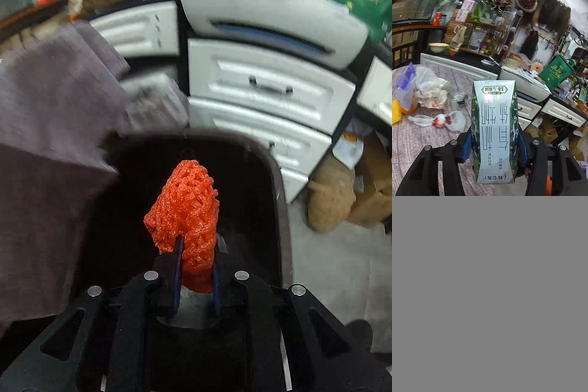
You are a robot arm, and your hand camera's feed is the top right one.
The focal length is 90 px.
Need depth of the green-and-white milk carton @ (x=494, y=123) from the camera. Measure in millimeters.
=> 85
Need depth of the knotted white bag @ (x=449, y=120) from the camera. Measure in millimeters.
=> 233
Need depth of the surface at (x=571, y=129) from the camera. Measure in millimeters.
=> 912
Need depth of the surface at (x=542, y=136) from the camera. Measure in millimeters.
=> 1003
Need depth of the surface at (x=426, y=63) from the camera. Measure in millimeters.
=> 697
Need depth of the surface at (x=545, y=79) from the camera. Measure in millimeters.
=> 717
